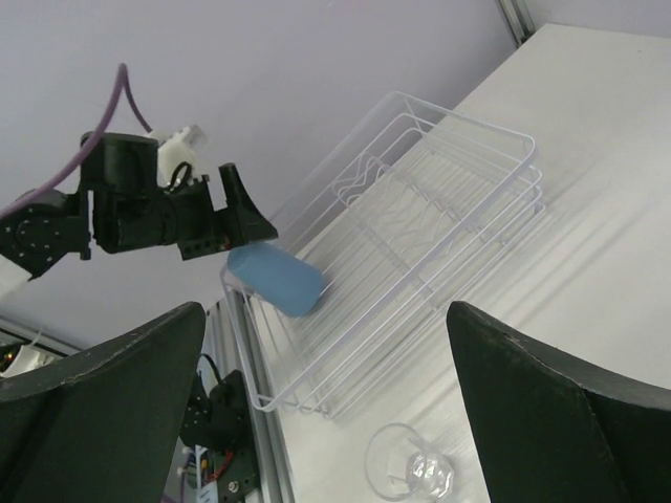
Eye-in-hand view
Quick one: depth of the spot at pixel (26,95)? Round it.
0.57 metres
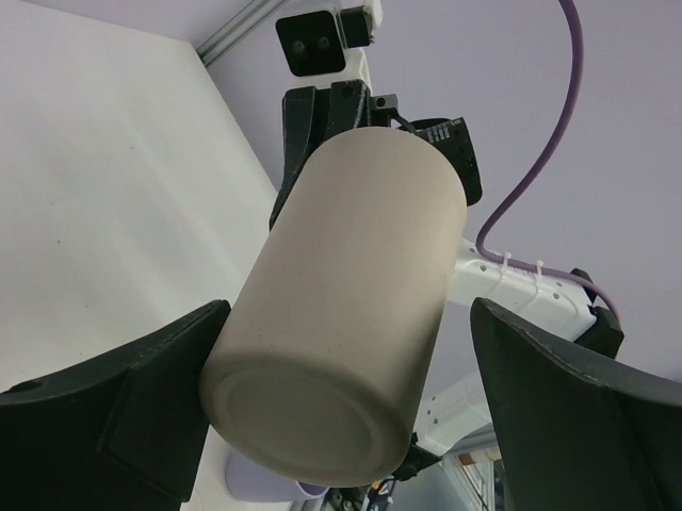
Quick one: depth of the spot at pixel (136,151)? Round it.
0.56 metres
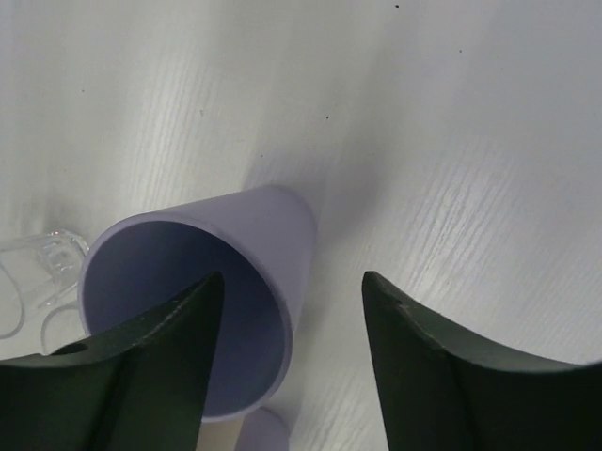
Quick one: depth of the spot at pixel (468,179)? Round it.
0.22 metres
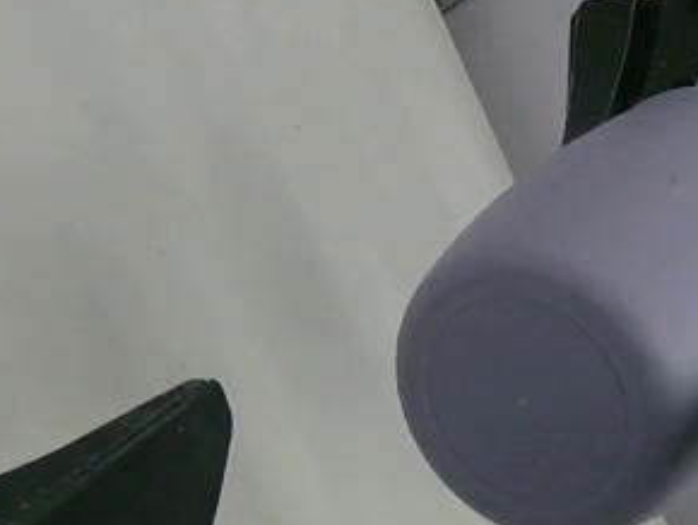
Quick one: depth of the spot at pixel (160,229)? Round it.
0.58 metres
